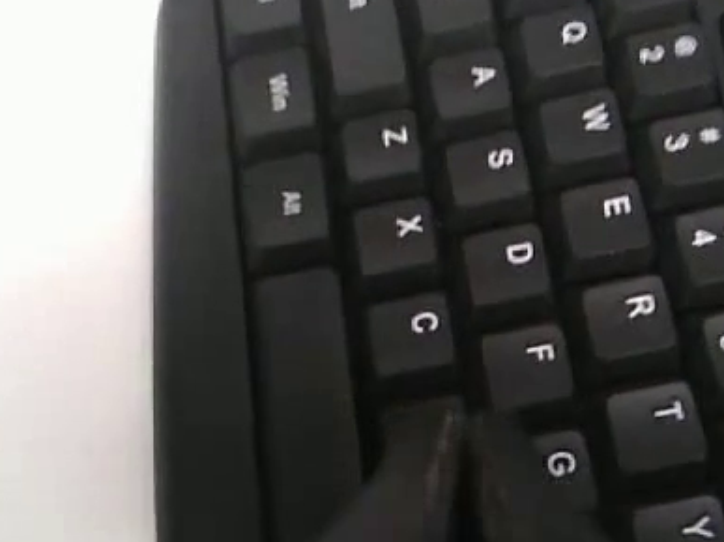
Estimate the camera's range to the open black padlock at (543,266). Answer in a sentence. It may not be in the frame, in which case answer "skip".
skip
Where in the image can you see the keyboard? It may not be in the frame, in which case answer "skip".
(601,212)
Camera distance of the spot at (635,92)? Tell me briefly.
16.9 cm from the camera.
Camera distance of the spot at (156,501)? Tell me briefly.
Around 17.0 cm.
